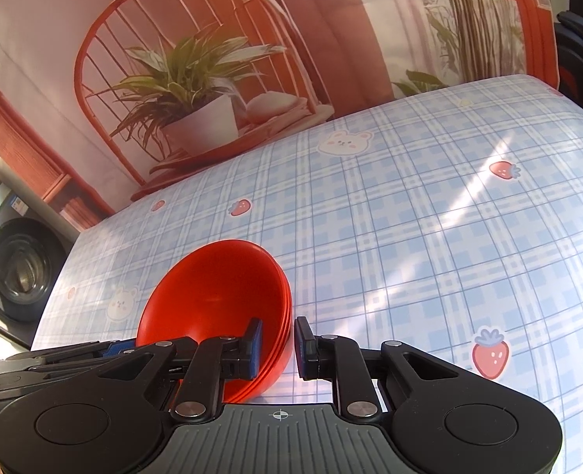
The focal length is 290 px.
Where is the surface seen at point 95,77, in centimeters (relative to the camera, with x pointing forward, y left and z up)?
(36.8, 33.7, 28.9)

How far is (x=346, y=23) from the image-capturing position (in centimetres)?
35.1

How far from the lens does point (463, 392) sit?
0.180 ft

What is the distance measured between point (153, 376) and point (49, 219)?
61.24 inches

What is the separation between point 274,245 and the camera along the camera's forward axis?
0.262m

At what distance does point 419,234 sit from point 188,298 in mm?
175

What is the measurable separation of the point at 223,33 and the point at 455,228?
407 millimetres

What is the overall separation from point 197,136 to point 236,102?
9.7 centimetres

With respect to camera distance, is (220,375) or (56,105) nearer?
(220,375)

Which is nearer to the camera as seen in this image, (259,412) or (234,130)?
(259,412)

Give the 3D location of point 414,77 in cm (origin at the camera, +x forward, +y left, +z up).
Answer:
(41.1, -21.0, 27.3)

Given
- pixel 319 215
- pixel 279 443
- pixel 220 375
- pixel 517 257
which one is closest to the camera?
pixel 279 443

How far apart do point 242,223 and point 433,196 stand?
189 mm

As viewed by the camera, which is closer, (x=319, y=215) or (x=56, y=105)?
(x=319, y=215)

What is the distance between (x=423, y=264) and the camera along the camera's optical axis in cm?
19.0

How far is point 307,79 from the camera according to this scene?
432mm

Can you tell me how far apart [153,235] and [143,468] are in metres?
0.378

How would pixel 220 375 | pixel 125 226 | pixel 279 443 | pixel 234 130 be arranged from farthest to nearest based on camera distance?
pixel 234 130, pixel 125 226, pixel 220 375, pixel 279 443

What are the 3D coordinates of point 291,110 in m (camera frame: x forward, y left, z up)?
(0.471, -0.002, 0.219)

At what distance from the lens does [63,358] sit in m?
0.151

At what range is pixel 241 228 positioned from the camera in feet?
0.976

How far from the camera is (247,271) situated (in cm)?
18.0

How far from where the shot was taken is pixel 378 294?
19.2 cm
